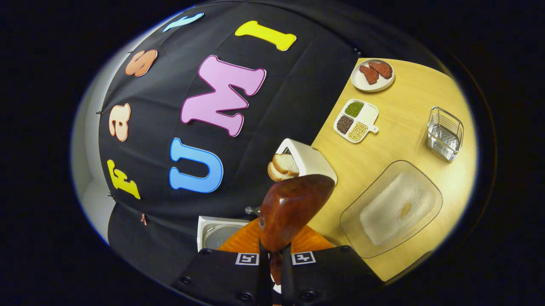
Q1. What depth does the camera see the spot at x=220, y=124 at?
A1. approx. 54.6 cm

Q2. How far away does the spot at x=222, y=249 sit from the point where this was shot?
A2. approx. 6.9 cm

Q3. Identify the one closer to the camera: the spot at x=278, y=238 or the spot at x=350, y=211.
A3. the spot at x=278, y=238

